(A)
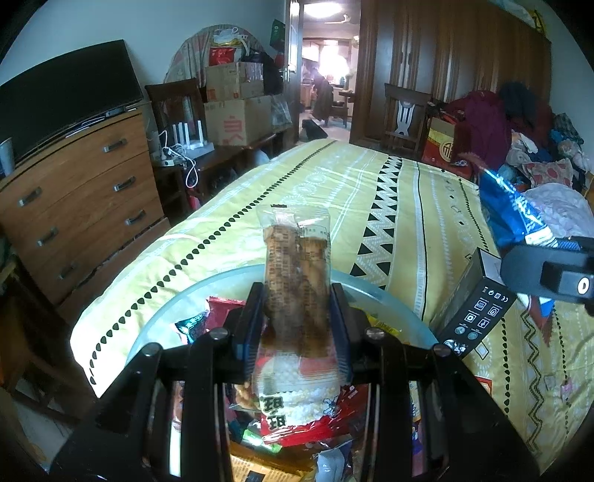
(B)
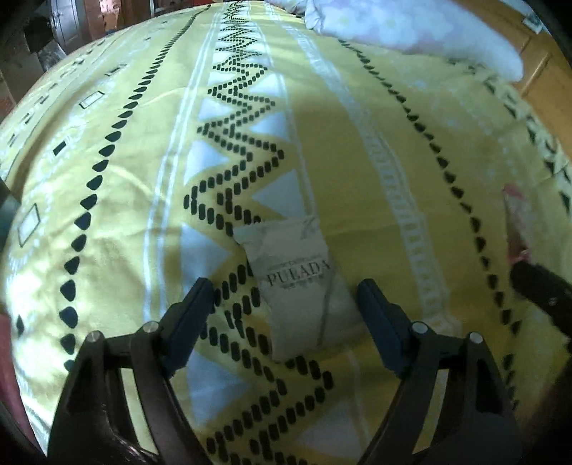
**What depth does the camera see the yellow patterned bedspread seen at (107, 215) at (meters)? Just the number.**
0.12

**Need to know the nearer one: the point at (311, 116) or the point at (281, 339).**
point at (281, 339)

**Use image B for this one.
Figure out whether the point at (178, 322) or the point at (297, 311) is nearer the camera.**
point at (178, 322)

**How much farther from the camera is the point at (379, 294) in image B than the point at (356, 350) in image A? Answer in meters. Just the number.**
0.02

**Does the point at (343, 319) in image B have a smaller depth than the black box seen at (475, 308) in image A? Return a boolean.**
True

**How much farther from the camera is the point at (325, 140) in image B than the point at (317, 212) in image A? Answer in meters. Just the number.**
0.04

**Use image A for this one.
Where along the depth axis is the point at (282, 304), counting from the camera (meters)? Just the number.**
0.10

